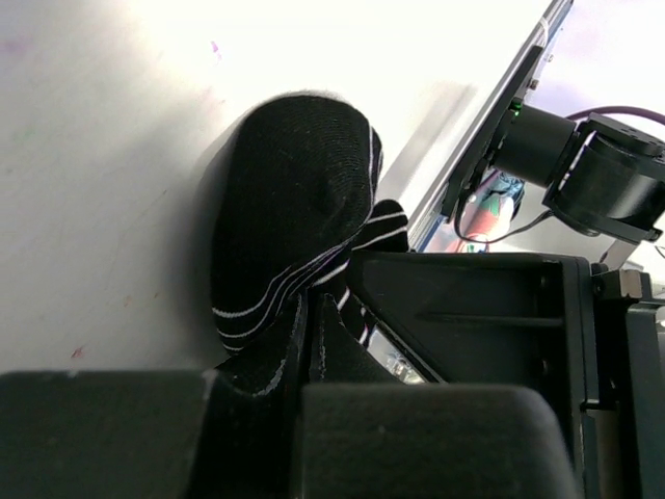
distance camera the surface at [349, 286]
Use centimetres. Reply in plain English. Relative to the camera, the surface at [349, 286] sits at a depth of 15.0 cm.
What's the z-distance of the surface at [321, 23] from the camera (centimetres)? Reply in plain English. Along the camera's viewing axis, the surface at [321, 23] is 8.9 cm out.
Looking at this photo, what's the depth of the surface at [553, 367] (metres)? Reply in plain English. Measured from the camera, the surface at [553, 367] is 0.135 m away.
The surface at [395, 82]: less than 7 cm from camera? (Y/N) N
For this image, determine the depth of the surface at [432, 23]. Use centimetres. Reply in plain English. Looking through the camera, the surface at [432, 23] is about 14.6 cm away.
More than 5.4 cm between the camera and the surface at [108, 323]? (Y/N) Y
